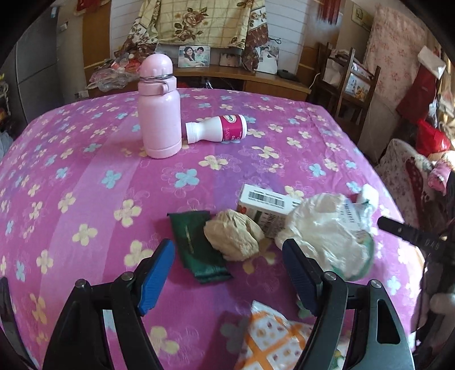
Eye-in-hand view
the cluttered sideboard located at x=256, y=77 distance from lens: 1063 mm
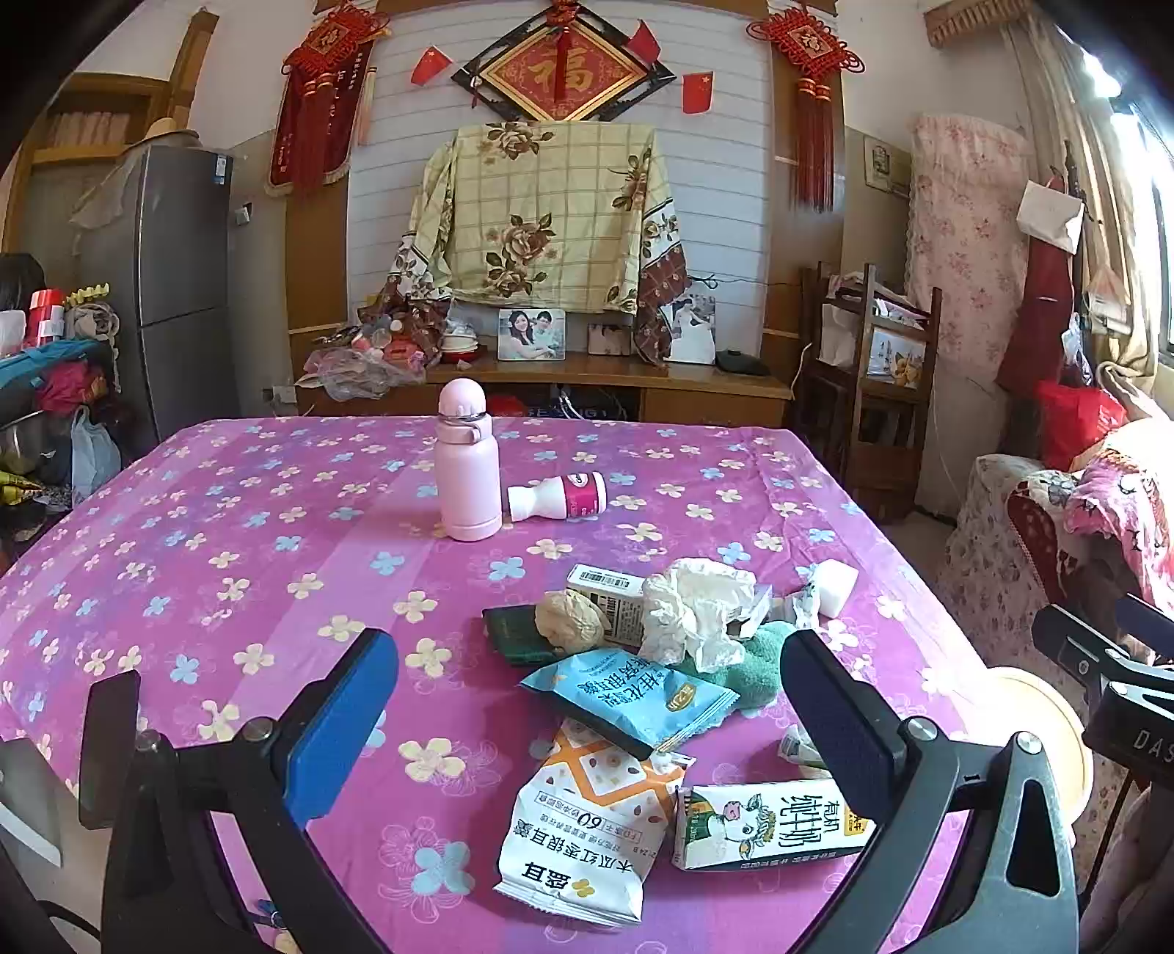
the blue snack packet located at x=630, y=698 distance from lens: 257 mm
